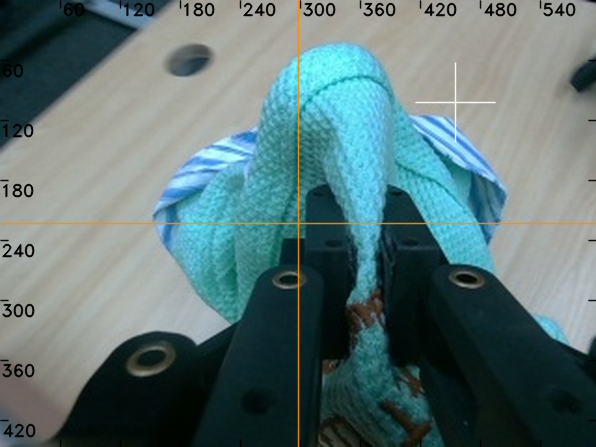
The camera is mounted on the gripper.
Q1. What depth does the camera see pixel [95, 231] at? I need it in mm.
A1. 340

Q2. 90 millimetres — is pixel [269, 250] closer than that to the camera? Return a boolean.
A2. false

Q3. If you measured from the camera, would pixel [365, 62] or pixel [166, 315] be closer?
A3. pixel [365, 62]

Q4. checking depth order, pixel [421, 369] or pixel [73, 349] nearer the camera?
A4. pixel [421, 369]

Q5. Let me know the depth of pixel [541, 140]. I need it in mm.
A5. 314

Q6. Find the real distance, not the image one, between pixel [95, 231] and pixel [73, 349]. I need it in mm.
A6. 93

